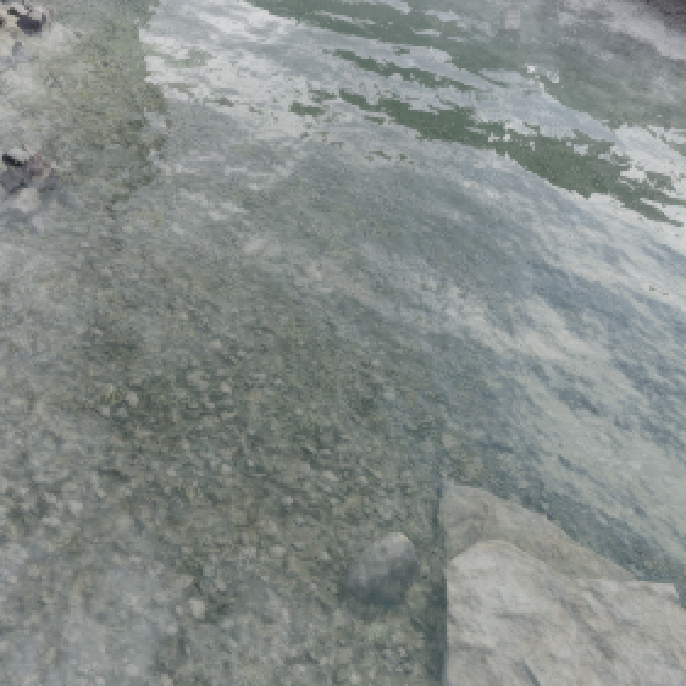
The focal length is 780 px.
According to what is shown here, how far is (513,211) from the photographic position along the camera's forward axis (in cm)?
1722

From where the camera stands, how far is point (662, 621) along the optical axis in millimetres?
9236

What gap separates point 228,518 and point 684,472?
6.71 meters

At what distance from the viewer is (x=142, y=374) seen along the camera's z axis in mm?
10910

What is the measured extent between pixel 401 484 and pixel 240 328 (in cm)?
357

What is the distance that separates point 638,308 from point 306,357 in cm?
662

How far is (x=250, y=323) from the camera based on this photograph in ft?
40.8

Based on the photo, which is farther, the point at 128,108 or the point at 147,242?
the point at 128,108

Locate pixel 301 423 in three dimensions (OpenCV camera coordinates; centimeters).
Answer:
(-65, 112, 1102)

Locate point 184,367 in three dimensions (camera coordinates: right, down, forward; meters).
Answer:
(-2.38, 0.36, 11.26)

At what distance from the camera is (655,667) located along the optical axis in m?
8.83

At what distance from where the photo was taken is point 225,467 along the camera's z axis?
10.0 meters

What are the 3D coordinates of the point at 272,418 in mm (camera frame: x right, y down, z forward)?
(-1056, 1051, 10923)

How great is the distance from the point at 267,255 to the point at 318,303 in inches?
60.1

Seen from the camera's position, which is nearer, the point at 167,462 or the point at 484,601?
the point at 484,601

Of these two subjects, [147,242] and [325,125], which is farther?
[325,125]

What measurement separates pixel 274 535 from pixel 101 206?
24.7ft

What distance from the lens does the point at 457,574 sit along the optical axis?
30.5 feet

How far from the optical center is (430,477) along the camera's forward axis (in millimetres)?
10867

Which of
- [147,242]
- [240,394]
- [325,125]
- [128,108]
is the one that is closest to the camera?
[240,394]

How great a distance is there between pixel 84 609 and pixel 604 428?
7994 millimetres

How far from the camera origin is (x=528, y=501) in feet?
36.0

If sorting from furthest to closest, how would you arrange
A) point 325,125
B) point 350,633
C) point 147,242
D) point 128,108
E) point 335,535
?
point 325,125 > point 128,108 > point 147,242 > point 335,535 > point 350,633
